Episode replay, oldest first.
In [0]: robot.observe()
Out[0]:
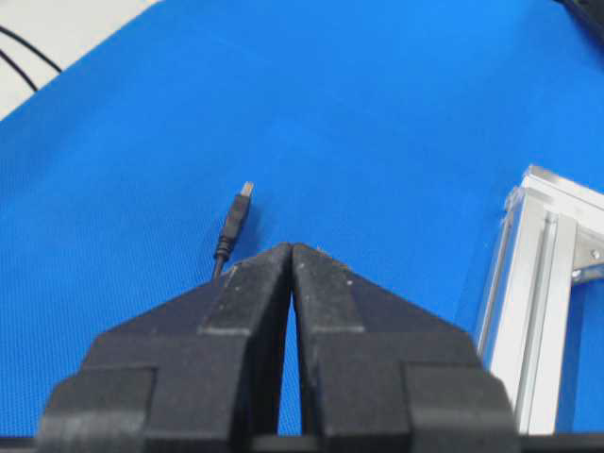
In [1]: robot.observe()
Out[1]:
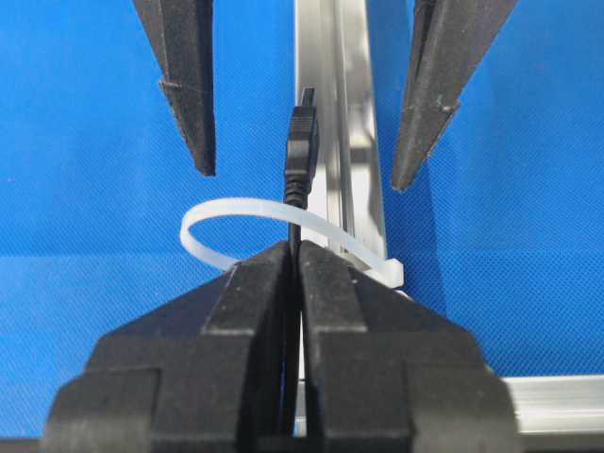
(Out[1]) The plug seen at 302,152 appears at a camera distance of 17 centimetres.
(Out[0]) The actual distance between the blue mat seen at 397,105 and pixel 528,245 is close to 12 centimetres.
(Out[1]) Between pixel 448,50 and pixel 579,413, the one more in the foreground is pixel 448,50.
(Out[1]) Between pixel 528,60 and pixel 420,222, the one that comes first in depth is pixel 420,222.
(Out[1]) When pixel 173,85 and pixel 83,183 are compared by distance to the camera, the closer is pixel 173,85.
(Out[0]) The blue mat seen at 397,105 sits 37 centimetres from the camera.
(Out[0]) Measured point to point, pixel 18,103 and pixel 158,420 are 30 centimetres apart.
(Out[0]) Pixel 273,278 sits 11 centimetres from the camera.
